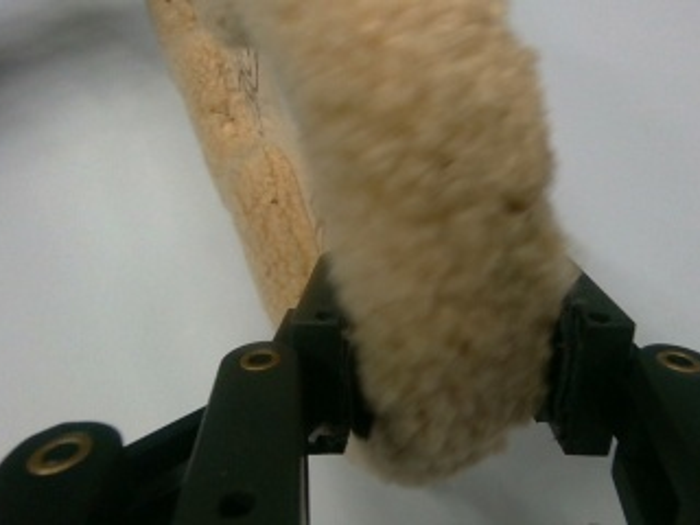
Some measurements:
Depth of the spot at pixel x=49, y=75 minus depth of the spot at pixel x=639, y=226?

In this image, the spot at pixel x=49, y=75 is behind the spot at pixel x=639, y=226 by roughly 10.2 centimeters.

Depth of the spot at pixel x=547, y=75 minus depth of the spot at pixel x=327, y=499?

In this image, the spot at pixel x=547, y=75 is behind the spot at pixel x=327, y=499 by roughly 8.9 centimeters.

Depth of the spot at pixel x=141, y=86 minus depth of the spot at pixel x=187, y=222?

In this image, the spot at pixel x=141, y=86 is behind the spot at pixel x=187, y=222 by roughly 5.7 centimeters.

